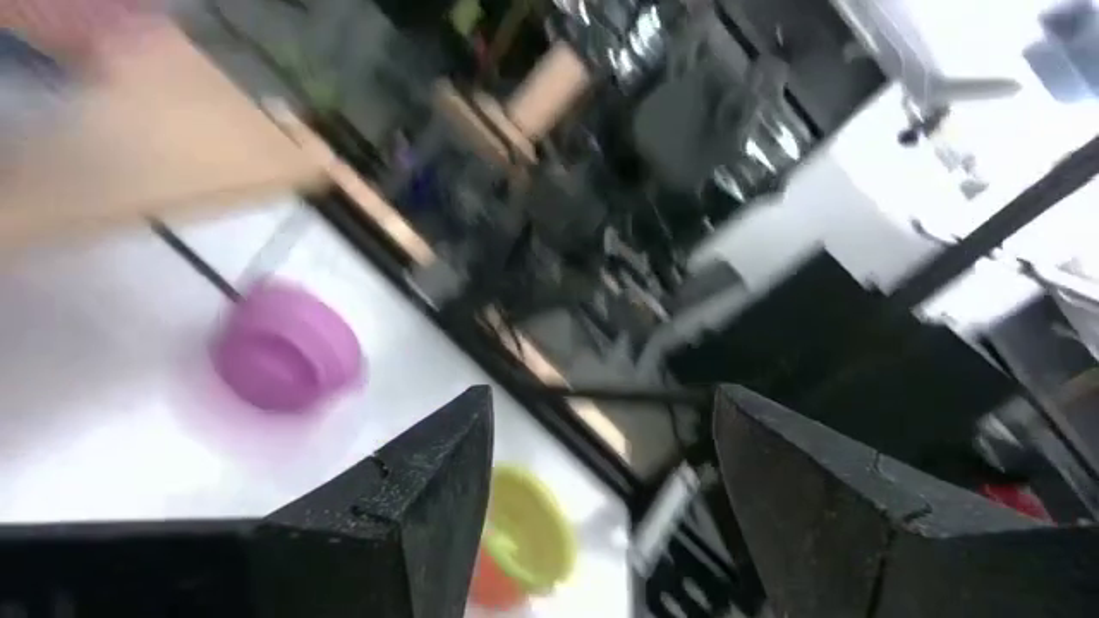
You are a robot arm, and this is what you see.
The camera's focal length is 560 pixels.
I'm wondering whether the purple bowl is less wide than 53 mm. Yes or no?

No.

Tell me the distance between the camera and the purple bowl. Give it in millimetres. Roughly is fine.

463

